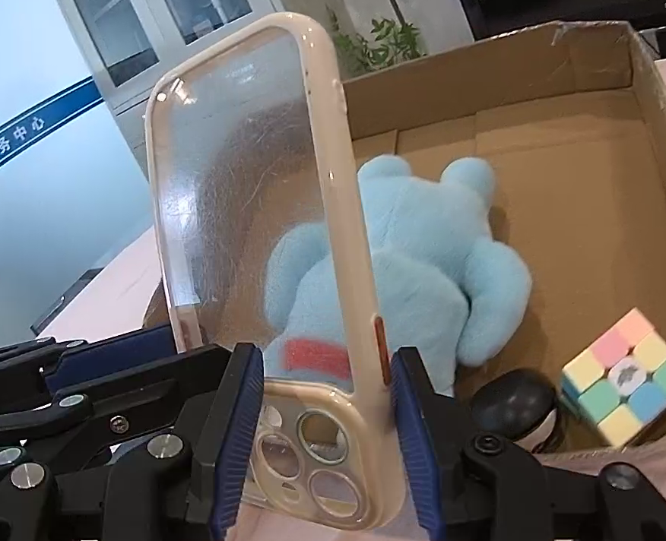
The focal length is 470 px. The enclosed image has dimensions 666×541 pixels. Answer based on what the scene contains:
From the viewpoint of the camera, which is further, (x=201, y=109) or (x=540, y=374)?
(x=540, y=374)

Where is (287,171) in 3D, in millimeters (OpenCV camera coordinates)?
(-12, -26, 118)

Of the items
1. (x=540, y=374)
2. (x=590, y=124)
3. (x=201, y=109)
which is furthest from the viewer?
(x=590, y=124)

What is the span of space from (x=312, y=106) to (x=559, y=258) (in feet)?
0.896

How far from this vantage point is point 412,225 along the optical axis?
0.291 m

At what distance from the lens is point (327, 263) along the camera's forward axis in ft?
0.371

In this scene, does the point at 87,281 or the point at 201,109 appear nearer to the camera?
the point at 201,109

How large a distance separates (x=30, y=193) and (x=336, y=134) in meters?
1.502

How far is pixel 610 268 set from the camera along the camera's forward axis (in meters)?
0.288

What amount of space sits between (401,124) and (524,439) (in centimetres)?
35.1

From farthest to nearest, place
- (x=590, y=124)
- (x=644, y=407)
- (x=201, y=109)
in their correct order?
(x=590, y=124) > (x=644, y=407) > (x=201, y=109)

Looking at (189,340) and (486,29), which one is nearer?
(189,340)

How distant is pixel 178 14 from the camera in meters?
1.143

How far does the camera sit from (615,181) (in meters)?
0.313

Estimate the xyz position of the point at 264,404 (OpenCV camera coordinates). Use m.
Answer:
(-0.019, 0.038, 0.125)

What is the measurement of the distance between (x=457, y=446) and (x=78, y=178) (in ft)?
5.289

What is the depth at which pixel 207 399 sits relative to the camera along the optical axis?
0.330ft

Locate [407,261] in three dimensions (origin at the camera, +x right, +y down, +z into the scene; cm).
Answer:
(4.5, -0.5, 27.7)

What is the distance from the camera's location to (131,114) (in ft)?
4.608

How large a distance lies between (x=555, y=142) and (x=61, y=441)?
406mm

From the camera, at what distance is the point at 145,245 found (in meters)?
0.865

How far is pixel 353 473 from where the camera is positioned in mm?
114

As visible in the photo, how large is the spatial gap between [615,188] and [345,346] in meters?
0.305
